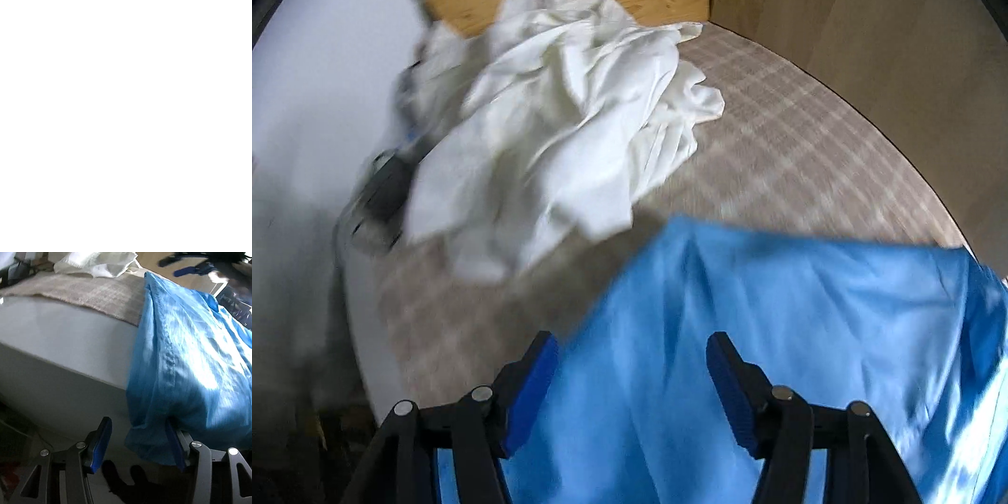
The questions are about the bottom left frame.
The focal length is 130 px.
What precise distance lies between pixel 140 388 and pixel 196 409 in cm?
4.7

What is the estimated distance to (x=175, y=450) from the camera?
75mm

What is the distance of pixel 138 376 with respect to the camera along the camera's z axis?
9.2cm

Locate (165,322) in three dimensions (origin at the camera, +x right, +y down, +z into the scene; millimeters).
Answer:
(39, -57, 118)

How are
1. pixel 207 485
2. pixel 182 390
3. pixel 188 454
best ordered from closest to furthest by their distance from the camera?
pixel 207 485
pixel 188 454
pixel 182 390

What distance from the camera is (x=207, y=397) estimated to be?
8.8 cm

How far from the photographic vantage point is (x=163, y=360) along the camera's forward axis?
0.091 metres

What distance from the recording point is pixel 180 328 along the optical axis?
0.126m

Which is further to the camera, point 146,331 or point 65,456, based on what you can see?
point 146,331

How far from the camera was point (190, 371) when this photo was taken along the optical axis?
0.295 feet

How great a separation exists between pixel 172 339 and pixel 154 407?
0.203 ft

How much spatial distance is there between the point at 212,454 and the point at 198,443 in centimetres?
1.3

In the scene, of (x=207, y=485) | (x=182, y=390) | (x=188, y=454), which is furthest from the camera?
(x=182, y=390)

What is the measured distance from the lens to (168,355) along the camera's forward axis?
94mm

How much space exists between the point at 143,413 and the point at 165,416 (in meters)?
0.018

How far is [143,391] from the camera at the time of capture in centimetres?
9.3

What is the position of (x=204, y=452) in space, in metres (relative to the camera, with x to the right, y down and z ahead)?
(0.045, 0.043, 0.056)

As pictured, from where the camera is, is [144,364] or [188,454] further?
[144,364]

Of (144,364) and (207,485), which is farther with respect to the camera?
(144,364)

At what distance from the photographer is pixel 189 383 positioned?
8.5 cm

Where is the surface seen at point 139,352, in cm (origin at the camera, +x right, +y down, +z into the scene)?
(1.0, -2.0, 9.8)

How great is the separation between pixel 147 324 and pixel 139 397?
2.59 inches

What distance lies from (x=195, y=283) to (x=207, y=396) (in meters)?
0.581
